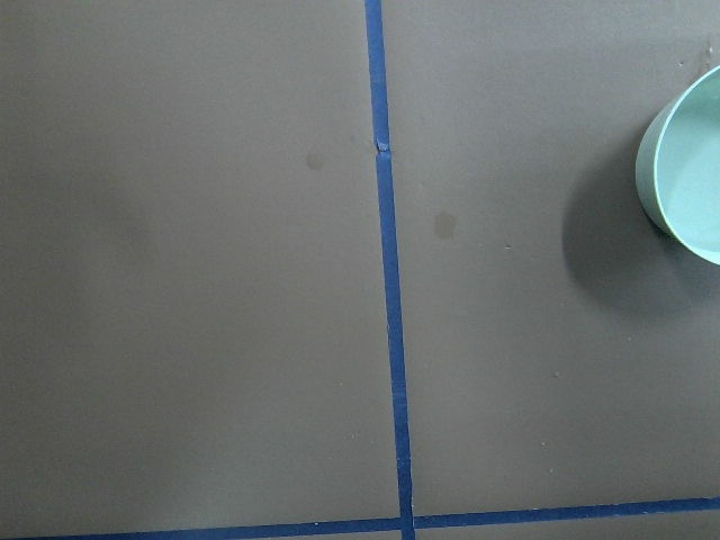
Could you estimate how far point (48, 28) is from the camera in mm? Roughly is fine.
Answer:
The depth is 320 mm.
Estimate the distance from the camera to point (608, 19). Answer in mm. Roughly is fine.
Answer:
Its depth is about 316 mm.
Are the camera and point (459, 204) more than 100 mm apart?
Answer:
Yes
What distance is point (613, 342) from the camera at in mm? Roughly is fine.
Answer:
346 mm from the camera.
Checking: how far is point (703, 288) from my camera right now in mm? Roughly is fine.
Answer:
That's 340 mm.
What's the distance from my viewpoint to point (404, 435) in mm? Roughly is fine.
Answer:
Somewhere near 357 mm.
